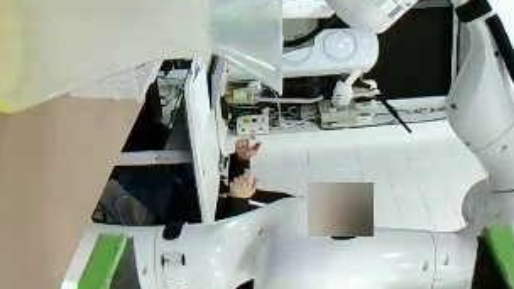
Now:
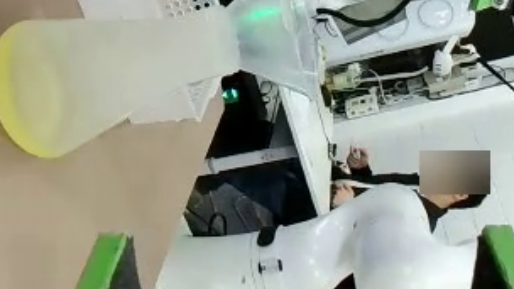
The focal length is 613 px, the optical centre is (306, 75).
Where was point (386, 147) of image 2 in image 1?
[272, 168]
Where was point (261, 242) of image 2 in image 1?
[166, 235]
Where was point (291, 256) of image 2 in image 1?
[195, 252]
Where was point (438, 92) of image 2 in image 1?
[330, 122]
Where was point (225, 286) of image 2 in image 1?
hidden
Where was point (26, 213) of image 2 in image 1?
out of view
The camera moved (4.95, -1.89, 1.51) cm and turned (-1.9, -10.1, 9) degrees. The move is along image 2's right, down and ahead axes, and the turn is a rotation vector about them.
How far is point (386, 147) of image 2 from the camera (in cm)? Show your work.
In image 1: (272, 168)
Lens distortion: small
Corrected for the turn = (272, 168) rotated by (1.9, 10.1, -9) degrees = (393, 144)
Disparity in x = 393 - 386 = 7 px, too small to triangulate
Estimated depth ≈ 456.3 cm
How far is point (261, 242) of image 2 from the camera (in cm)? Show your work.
In image 1: (166, 235)
Lens distortion: too large to triangulate
Estimated depth ≈ 82.4 cm
